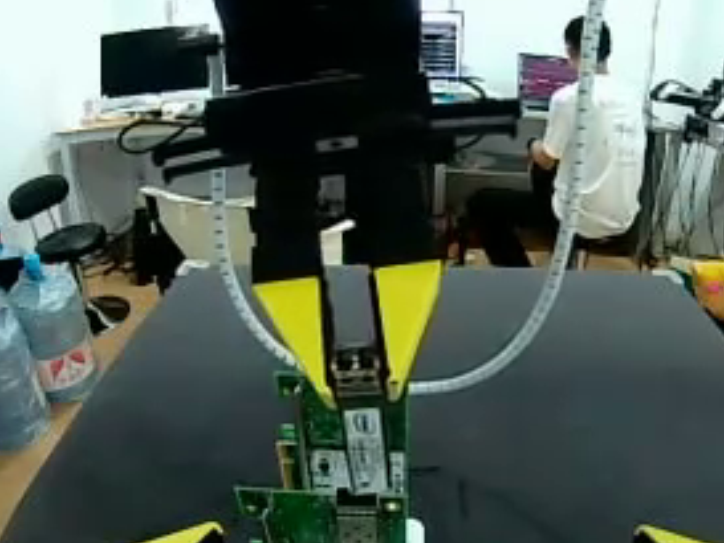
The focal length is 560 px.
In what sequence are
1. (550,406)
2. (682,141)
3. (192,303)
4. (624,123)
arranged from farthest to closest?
(682,141), (624,123), (192,303), (550,406)

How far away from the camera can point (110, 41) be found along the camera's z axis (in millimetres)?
2654

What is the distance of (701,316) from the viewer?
602 millimetres

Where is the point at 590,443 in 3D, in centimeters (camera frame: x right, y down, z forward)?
(18.5, 13.9, 41.3)

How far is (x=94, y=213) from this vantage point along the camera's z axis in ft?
9.536

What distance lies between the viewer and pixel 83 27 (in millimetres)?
2582

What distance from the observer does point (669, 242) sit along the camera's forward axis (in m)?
2.442

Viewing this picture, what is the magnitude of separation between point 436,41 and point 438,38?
2.1cm

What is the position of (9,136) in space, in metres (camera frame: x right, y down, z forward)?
(-1.617, -0.650, 2.133)

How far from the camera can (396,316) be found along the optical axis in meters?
0.206

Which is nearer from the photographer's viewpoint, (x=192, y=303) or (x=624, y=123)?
(x=192, y=303)

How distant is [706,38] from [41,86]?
345.0 cm

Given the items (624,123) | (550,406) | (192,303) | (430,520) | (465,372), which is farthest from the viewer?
(624,123)

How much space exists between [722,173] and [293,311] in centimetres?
236.5

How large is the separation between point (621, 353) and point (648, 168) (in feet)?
7.387

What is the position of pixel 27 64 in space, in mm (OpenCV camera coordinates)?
(-1603, -1011, 2186)

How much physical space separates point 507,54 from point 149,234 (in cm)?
205.7

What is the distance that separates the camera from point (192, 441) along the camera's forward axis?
432 mm

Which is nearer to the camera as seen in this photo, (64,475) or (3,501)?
(64,475)

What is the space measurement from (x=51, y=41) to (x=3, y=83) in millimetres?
429

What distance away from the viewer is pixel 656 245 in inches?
97.54

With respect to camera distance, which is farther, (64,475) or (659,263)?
(659,263)

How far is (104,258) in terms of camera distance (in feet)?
9.409
